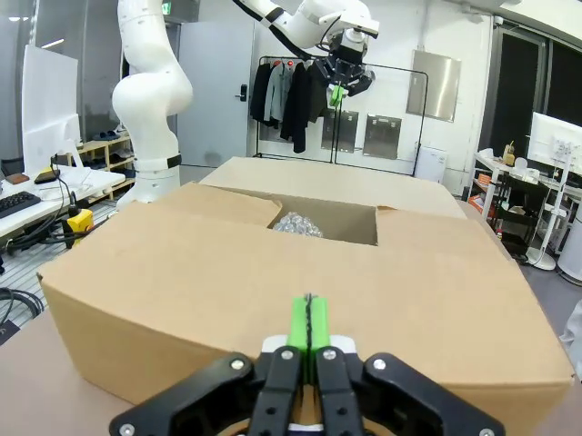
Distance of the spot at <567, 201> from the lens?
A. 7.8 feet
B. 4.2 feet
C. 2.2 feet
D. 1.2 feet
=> A
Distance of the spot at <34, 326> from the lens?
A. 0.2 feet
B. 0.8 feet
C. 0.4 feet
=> B
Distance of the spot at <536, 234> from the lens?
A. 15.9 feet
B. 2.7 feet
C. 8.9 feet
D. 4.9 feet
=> C
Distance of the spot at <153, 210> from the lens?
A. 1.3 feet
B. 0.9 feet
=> B
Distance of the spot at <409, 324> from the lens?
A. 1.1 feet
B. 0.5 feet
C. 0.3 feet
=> B
